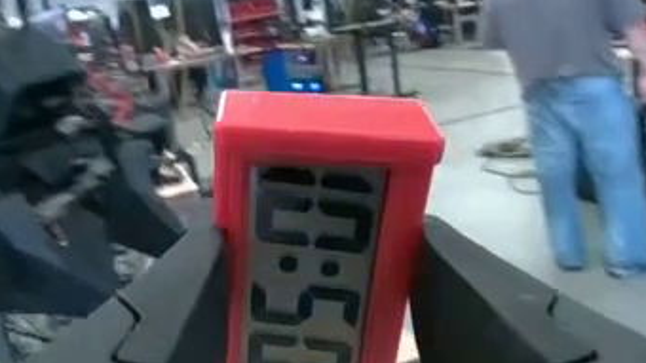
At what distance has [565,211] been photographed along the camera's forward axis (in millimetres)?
2779

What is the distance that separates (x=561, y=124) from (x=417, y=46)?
133.32 inches

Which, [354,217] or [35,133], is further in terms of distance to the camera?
[35,133]

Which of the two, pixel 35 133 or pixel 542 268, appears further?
pixel 542 268

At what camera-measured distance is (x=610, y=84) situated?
2.427 metres

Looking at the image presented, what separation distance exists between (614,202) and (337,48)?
3.482 m

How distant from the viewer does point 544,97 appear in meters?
2.575

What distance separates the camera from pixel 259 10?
5383mm

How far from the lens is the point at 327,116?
9.6 centimetres

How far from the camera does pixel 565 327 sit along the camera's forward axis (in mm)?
70

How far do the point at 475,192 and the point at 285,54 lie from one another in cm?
246.3

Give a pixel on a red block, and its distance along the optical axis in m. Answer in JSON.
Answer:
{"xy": [322, 286], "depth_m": 0.103}

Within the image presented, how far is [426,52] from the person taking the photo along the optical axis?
19.318ft

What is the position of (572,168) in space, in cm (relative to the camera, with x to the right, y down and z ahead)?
(104.8, -6.2, 271.1)

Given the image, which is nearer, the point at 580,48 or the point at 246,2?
the point at 580,48

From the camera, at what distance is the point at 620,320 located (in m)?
2.442

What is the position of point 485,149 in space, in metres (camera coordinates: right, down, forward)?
(1.172, -0.245, 4.625)

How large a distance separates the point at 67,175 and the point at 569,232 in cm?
277.3
